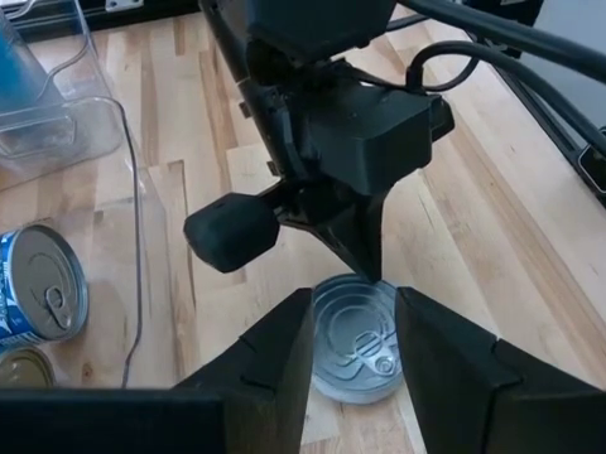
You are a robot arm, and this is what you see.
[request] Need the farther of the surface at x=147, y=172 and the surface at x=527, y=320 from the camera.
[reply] the surface at x=147, y=172
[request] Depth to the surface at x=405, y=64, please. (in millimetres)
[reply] 481 mm
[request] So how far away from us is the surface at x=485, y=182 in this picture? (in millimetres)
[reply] 374 mm
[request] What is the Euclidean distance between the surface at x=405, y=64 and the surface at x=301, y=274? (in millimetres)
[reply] 299 mm
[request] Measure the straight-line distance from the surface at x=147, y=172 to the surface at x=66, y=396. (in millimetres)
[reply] 411 mm
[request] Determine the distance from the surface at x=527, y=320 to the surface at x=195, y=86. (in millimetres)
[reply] 424 mm
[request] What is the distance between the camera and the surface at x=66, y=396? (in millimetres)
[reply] 35 mm
